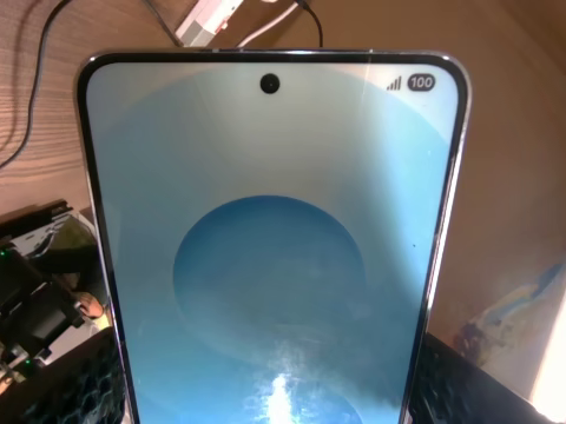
In camera coordinates, pixel <272, 242> has a depth of 81 millimetres.
Pixel <98, 99> sits 69 millimetres from the camera.
Of pixel <53, 382> and pixel <461, 32>, the one with the larger depth is pixel <461, 32>.
The distance from the camera to pixel <222, 236> comes out to 80 millimetres.
Looking through the camera, pixel <84, 401> is about 74 millimetres away.
Pixel <133, 131> appears at a camera distance of 71 millimetres.
